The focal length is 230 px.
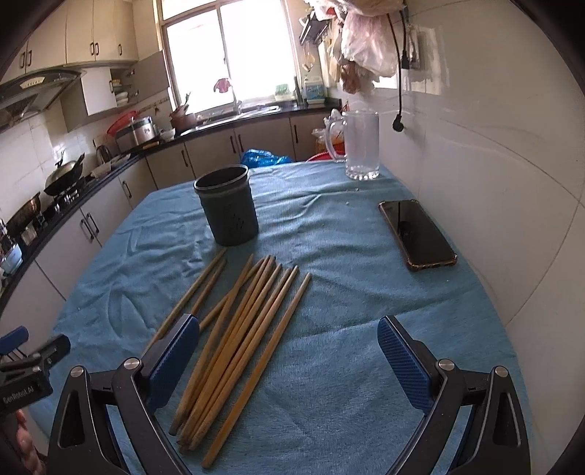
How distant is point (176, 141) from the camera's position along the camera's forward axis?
1287 millimetres

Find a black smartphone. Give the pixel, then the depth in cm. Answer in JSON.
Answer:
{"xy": [417, 234], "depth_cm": 28.9}

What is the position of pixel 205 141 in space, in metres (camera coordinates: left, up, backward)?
(0.560, 0.748, -1.308)

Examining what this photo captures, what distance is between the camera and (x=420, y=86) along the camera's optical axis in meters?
0.383

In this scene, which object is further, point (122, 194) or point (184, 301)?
point (122, 194)

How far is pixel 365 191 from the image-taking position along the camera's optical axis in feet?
1.356

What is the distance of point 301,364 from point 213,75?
220.9cm

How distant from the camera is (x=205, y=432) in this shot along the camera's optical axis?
0.134 m

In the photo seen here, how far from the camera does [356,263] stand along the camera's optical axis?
10.83 inches

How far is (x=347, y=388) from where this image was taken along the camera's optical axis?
0.162 meters

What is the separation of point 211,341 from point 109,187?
133.2 cm

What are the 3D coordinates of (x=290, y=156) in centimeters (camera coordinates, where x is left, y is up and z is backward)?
(-1.2, 64.2, -141.3)

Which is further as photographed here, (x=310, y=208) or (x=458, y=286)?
(x=310, y=208)

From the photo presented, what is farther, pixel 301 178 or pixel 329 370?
pixel 301 178

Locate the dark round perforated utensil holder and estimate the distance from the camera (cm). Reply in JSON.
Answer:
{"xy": [227, 208], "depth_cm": 29.3}

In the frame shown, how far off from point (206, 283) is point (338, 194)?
287 millimetres

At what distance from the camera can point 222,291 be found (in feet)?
0.883

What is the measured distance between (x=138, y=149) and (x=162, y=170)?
0.268 meters

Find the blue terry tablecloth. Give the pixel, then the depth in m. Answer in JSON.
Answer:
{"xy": [347, 329], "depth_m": 0.208}

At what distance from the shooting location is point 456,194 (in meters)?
0.390
